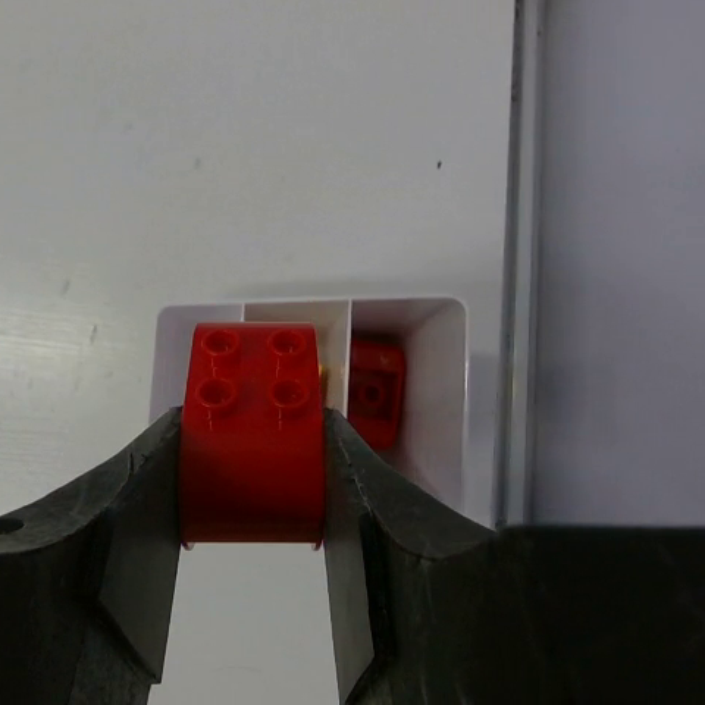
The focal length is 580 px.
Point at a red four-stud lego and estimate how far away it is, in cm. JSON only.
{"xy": [251, 428], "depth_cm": 12.9}
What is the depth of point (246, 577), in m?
0.365
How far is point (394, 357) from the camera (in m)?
0.314
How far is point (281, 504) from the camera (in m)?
0.124
